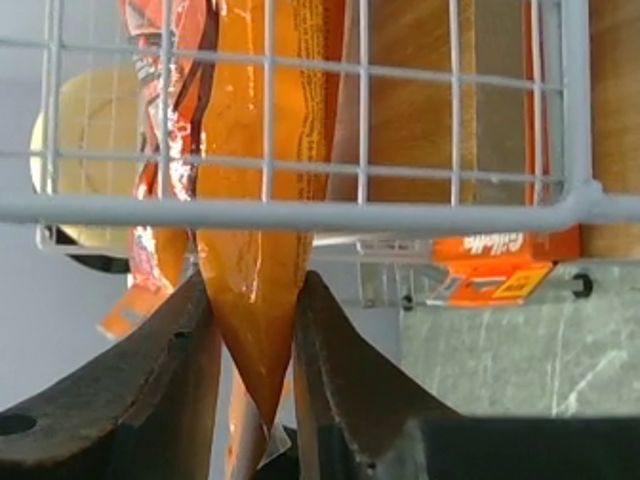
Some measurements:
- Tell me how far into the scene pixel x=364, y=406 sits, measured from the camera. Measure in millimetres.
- 81 millimetres
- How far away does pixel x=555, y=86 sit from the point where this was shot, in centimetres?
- 10.6 centimetres
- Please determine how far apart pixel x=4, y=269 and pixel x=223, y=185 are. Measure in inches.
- 38.3 inches
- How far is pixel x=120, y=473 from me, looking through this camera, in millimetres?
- 73 millimetres
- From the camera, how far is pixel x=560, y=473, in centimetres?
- 3.3 centimetres
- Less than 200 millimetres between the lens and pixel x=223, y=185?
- yep
